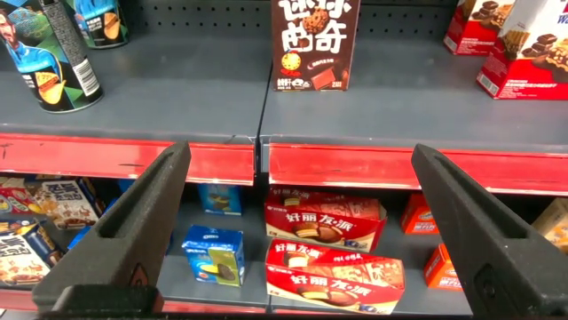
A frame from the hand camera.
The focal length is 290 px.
<question>Estimate the distance between the camera and the blue box located at (213,253).
a: 498 millimeters b: 1051 millimeters</question>
<answer>a</answer>
<question>Give an estimate of the distance between the spot at pixel (393,49) and the blue box located at (213,253).
a: 439 millimeters b: 799 millimeters</question>
<answer>a</answer>
<question>Which has the lower depth value, the spot at pixel (558,131) or the spot at pixel (101,88)?
a: the spot at pixel (101,88) b: the spot at pixel (558,131)</question>
<answer>b</answer>
<question>How far is the spot at pixel (16,160) located from the spot at pixel (101,88)?
a: 59 millimeters b: 31 millimeters c: 208 millimeters d: 111 millimeters</question>
<answer>d</answer>
<question>I'd like to know the distance between the spot at pixel (213,270) and the spot at pixel (67,88).
a: 381 millimeters b: 176 millimeters</question>
<answer>a</answer>
<question>I need to know which is nearer the camera, the spot at pixel (213,270) or the spot at pixel (16,160).
a: the spot at pixel (16,160) b: the spot at pixel (213,270)</question>
<answer>a</answer>
<question>So which is further, the spot at pixel (393,49) or the spot at pixel (67,88)?
a: the spot at pixel (67,88) b: the spot at pixel (393,49)</question>
<answer>b</answer>
<question>How far would I have to move to get from the spot at pixel (281,26) to the spot at pixel (558,131) in a straight line?
a: 291 millimeters b: 922 millimeters c: 518 millimeters</question>
<answer>a</answer>
